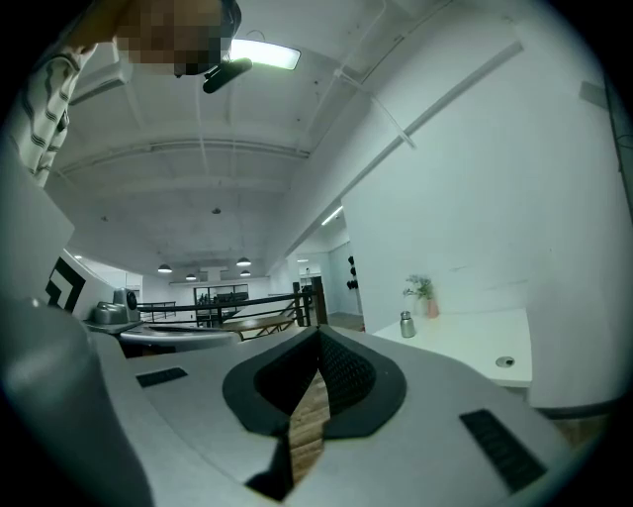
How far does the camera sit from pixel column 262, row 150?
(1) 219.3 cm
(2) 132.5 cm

(1) 219.3 cm

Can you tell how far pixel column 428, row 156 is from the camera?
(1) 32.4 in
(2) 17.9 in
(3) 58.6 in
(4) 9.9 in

(1) 32.4 in

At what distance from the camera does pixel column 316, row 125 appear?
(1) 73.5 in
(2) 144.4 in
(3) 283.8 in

(1) 73.5 in

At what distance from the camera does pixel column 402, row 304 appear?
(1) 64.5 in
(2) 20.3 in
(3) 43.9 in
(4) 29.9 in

(3) 43.9 in

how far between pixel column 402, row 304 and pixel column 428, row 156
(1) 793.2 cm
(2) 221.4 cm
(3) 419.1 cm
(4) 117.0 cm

(4) 117.0 cm

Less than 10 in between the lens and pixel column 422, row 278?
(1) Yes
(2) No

(2) No

